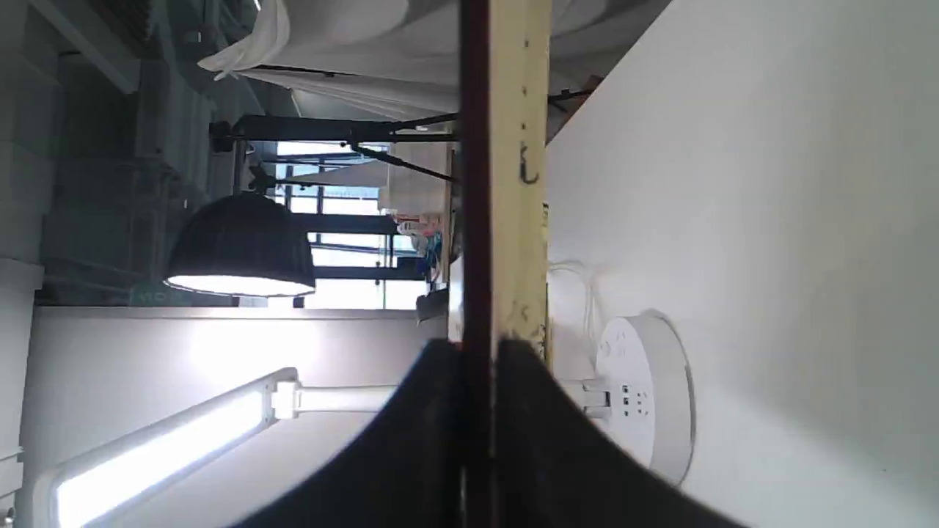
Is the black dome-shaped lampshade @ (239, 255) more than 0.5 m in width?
yes
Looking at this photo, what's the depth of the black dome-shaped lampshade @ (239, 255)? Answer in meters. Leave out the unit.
3.403
